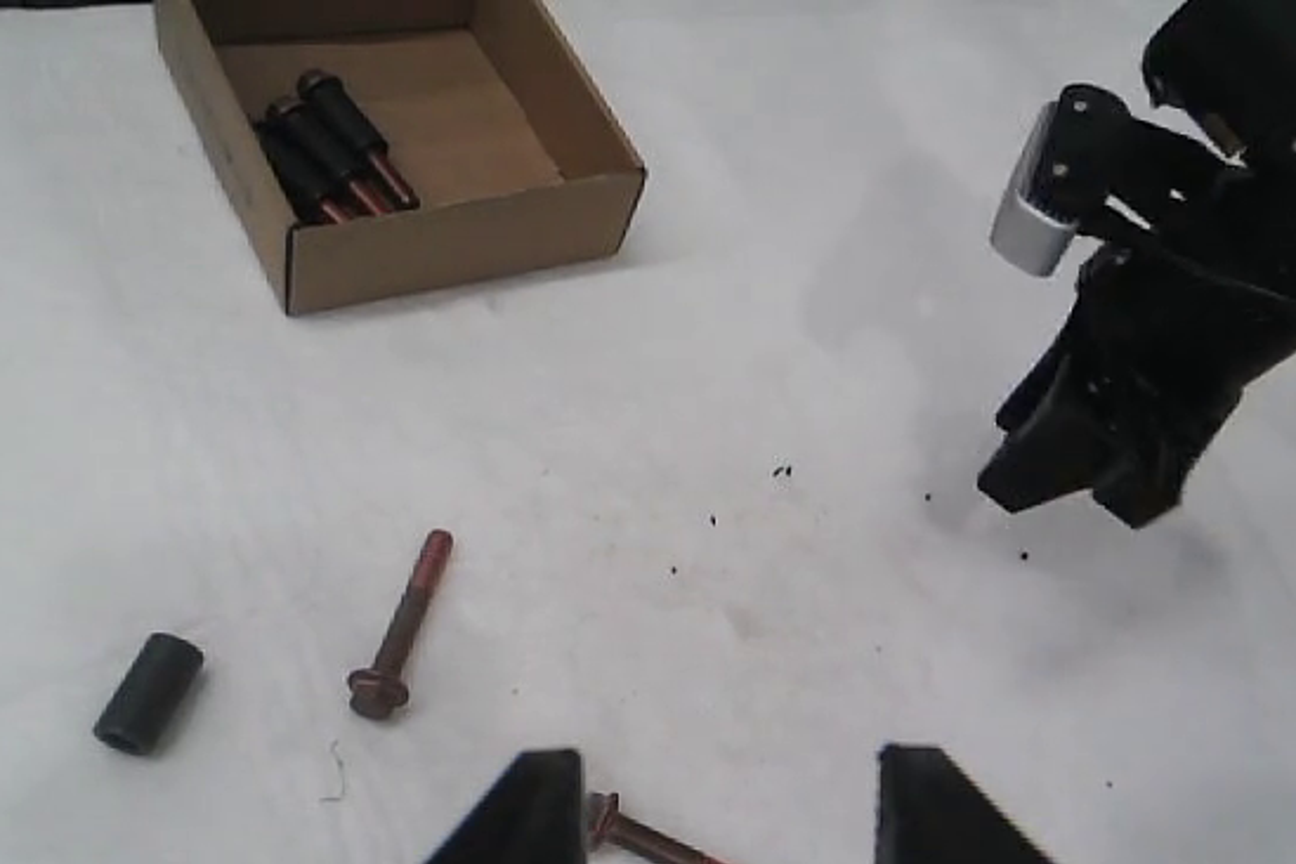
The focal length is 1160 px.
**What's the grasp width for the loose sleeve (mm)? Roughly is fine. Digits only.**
18

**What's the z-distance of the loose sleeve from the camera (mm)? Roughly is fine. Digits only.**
353

